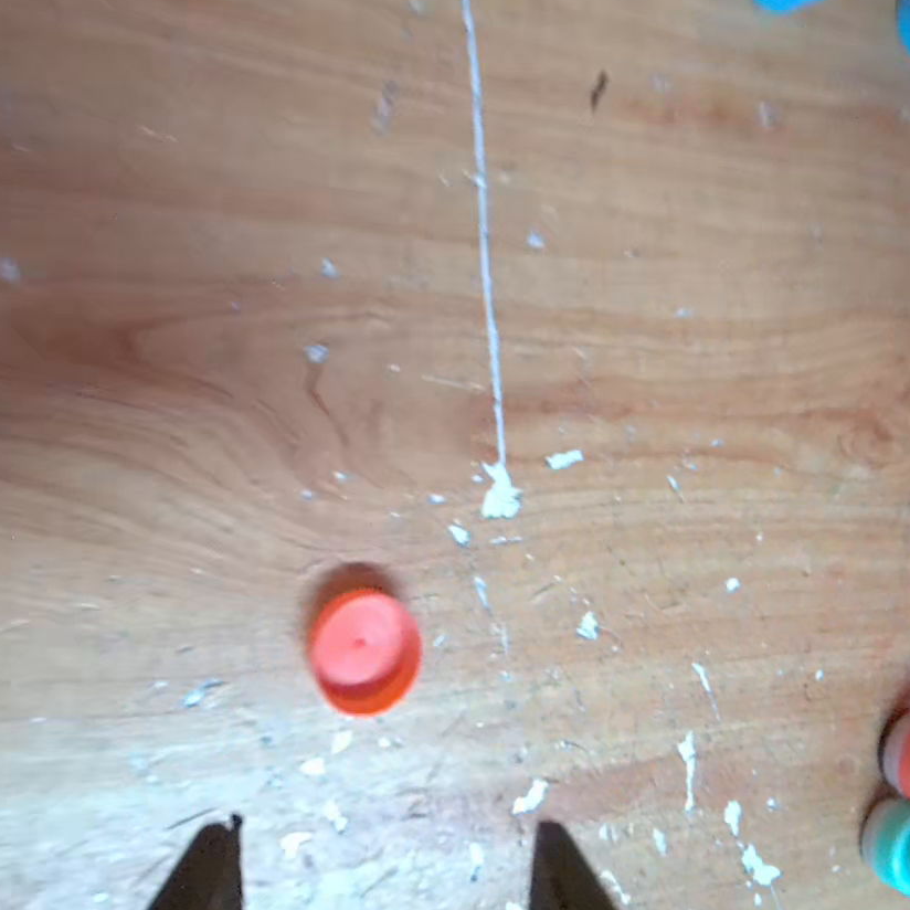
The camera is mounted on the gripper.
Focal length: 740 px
Does a 1.3cm opening suffice to grasp the loose orange cap @ (361, 654) across its width?
A: Yes
B: No
Answer: B
Say the depth of the loose orange cap @ (361, 654).
A: 10.0cm
B: 17.5cm
Answer: B
